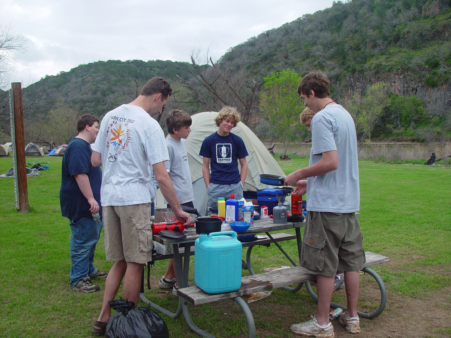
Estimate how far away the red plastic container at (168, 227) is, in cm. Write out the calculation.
Endpoints: (151, 228), (184, 226)
Real span ≈ 24.0 cm
Span in pixels = √((184 − 151)² + (228 − 226)²) = 33 px
Focal length ≈ 320 px
Distance from the camera = focal length × real span ÷ span in pixels = 320 × 24.0 ÷ 33 = 232.7 cm
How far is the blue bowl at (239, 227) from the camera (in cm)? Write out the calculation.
Endpoints: (228, 223), (251, 223)
Real span ≈ 17.1 cm
Span in pixels = 251 − 228 = 23 px
Distance from the camera = focal length × real span ÷ span in pixels = 320 × 17.1 ÷ 23 = 237.9 cm
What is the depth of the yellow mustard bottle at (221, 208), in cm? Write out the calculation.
Endpoints: (221, 197), (221, 216)
Real span ≈ 17.1 cm
Span in pixels = 216 − 197 = 19 px
Distance from the camera = focal length × real span ÷ span in pixels = 320 × 17.1 ÷ 19 = 288.0 cm
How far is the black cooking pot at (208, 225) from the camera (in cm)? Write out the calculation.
Endpoints: (195, 223), (221, 223)
Real span ≈ 18.9 cm
Span in pixels = 221 − 195 = 26 px
Distance from the camera = focal length × real span ÷ span in pixels = 320 × 18.9 ÷ 26 = 232.6 cm
